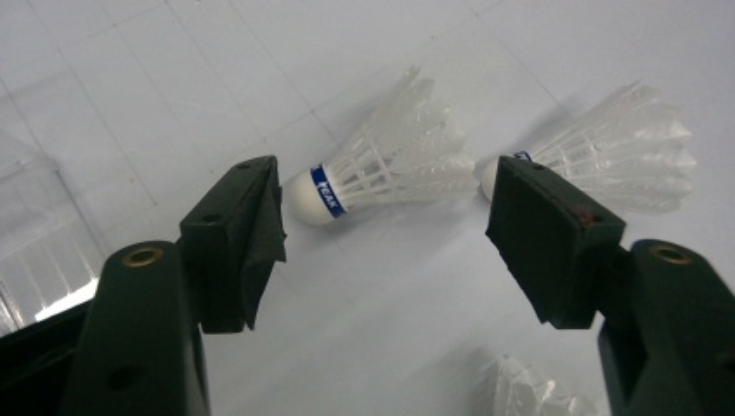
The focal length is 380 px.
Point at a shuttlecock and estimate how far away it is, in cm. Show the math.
Location: (621, 156)
Opposite edges: (584, 114), (646, 213)
Size in the image = √((646 − 584)² + (213 − 114)²) = 117 px
Real size ≈ 5.3 cm
Depth = focal length × real size / size in the image = 380 × 5.3 / 117 = 17.2 cm
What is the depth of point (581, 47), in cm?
23.1
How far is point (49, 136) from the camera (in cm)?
18.3
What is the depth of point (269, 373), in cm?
16.3
